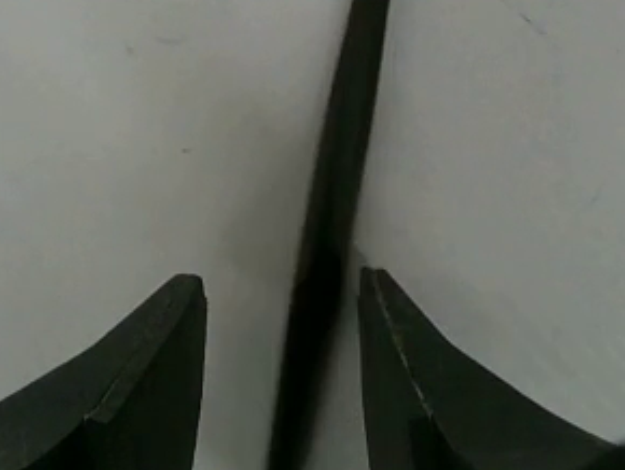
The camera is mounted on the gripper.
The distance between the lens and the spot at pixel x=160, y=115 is 16.2cm.
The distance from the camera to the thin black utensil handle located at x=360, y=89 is 15.1cm.
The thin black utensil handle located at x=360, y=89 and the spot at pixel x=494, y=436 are 8.5cm apart.
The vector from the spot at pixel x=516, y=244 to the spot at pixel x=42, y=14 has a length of 10.3cm.
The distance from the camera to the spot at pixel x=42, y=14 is 16.9cm.
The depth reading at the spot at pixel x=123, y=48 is 16.4cm.
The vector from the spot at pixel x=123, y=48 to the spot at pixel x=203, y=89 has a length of 1.9cm.
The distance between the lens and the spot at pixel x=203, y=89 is 16.0cm.
